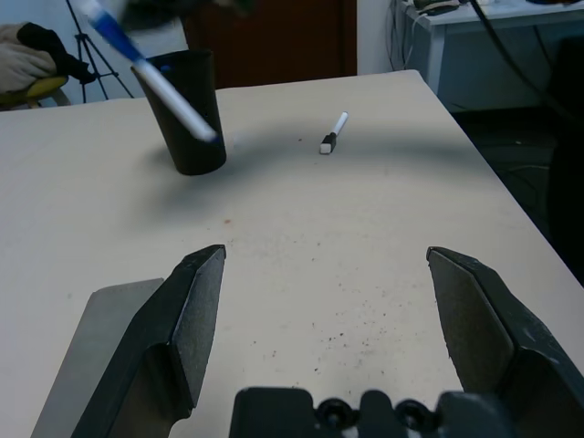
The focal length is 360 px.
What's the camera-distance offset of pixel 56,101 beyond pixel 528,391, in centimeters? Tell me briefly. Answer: Estimated 143 centimetres.
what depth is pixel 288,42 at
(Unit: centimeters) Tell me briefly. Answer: Depth: 189 centimetres.
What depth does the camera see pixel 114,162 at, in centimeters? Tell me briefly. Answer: Depth: 44 centimetres.
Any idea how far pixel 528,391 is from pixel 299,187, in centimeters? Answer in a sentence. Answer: It comes to 28 centimetres.
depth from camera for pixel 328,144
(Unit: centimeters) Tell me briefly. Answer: Close to 38 centimetres.
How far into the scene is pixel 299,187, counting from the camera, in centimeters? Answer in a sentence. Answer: It's 34 centimetres away.
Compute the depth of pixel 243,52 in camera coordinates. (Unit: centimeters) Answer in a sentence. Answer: It's roughly 193 centimetres from the lens.
